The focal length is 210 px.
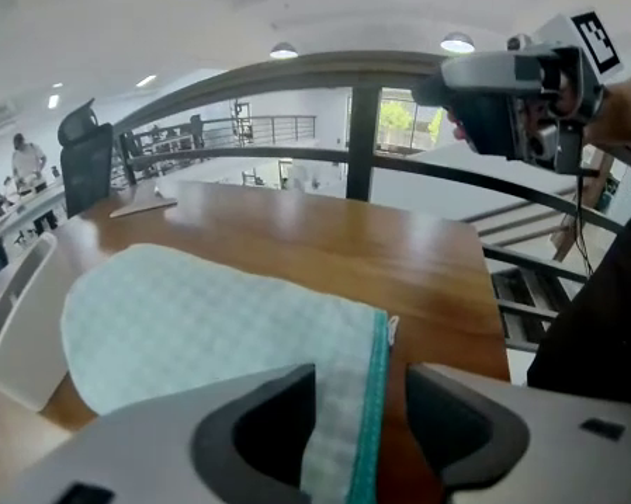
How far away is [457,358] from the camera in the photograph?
11.7 centimetres

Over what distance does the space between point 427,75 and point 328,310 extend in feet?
1.502

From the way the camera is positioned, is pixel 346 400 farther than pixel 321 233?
No

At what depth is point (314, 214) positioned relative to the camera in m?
0.331

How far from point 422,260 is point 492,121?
16.5cm

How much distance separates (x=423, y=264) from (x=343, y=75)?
0.430 meters

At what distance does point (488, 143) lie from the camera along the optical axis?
154 mm

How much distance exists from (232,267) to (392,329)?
0.570 ft

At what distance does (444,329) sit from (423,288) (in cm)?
4.8

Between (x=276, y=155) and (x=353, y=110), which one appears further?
(x=276, y=155)

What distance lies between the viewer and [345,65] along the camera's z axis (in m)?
0.358

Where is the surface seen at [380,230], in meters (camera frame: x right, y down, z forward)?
(0.087, -0.030, 0.277)

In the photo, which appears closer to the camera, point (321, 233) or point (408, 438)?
point (408, 438)

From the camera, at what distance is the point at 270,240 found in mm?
268

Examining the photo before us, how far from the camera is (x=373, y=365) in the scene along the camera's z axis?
0.107 meters

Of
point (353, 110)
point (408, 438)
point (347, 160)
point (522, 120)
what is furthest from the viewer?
point (347, 160)

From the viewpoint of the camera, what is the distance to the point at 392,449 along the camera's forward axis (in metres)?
0.081

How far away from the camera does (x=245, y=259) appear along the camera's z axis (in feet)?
0.780

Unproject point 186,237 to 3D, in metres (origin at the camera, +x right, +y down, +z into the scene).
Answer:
(-0.185, -0.021, 0.290)

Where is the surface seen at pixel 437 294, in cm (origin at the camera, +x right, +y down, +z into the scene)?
(11.2, 3.9, 17.1)

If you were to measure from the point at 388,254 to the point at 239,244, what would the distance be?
181 mm

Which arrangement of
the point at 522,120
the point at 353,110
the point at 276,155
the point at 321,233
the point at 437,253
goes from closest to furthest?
the point at 522,120
the point at 437,253
the point at 321,233
the point at 353,110
the point at 276,155

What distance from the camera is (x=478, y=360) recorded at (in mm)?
113
